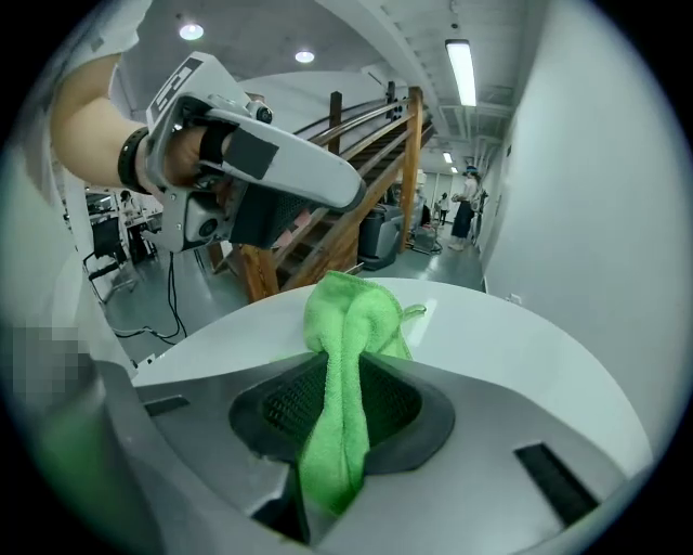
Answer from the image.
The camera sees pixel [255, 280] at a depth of 74.6 cm.
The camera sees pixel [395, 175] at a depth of 178.3 cm.
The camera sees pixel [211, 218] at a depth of 10.1 cm.
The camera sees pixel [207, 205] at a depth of 9.8 cm.
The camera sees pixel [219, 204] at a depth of 11.0 cm.
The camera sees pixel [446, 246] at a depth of 270.8 cm.
